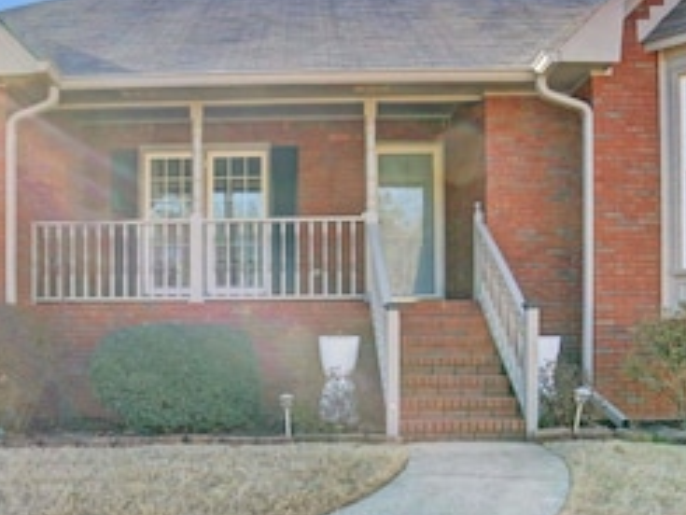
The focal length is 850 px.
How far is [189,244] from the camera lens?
11699 mm

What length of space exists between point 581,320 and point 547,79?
2.96m

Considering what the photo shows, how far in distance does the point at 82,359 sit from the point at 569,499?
238 inches

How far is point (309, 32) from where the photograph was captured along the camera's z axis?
12100 millimetres

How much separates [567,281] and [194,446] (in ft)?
18.2

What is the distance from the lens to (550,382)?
9791 mm

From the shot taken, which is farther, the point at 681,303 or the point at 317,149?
the point at 317,149

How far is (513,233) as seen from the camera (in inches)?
440

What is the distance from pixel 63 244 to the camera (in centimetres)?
1118

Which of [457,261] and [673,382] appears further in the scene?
[457,261]

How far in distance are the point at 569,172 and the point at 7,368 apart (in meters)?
7.28

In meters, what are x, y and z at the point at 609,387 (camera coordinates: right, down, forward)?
(2.99, 1.51, 10.63)

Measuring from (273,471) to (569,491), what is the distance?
2.09m

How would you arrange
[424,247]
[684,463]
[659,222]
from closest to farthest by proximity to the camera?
1. [684,463]
2. [659,222]
3. [424,247]

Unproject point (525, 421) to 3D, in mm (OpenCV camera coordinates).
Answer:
(1751, 1643, 9020)

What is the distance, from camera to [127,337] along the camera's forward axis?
29.5ft

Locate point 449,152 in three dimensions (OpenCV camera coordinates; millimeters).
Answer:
(1480, -1552, 13096)

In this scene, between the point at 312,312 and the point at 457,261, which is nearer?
the point at 312,312

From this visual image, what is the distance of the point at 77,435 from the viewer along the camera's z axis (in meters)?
8.32

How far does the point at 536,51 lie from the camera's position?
11.4 meters

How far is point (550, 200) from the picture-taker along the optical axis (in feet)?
37.2

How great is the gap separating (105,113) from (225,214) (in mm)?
2364

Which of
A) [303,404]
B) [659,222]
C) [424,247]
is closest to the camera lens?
[303,404]
